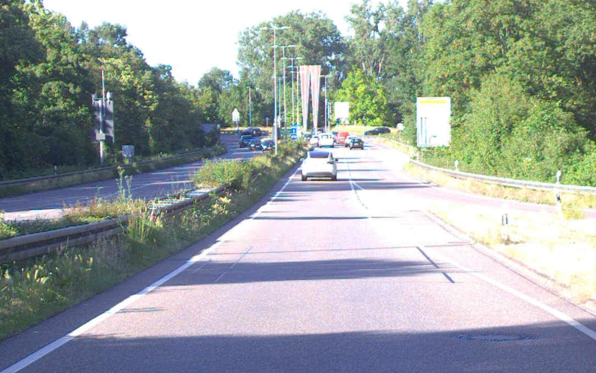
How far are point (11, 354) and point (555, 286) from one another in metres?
11.3

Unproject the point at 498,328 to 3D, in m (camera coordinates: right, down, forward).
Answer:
(2.03, 1.43, 18.96)

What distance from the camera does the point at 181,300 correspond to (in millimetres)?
23056

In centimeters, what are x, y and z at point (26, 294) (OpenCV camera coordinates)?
(-292, 116, 2032)

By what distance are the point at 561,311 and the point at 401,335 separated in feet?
12.9

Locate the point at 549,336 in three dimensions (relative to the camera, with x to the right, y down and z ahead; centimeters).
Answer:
(241, 143, 1801)

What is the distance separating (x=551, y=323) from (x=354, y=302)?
12.8 feet

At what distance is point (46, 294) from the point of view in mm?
20747

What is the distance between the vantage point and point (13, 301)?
2044cm

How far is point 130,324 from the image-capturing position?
1923 cm

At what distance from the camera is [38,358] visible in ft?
51.4

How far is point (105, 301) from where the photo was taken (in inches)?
907

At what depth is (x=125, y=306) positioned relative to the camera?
21937 mm

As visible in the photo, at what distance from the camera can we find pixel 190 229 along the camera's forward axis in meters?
41.1

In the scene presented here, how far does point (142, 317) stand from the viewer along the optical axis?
66.0 feet
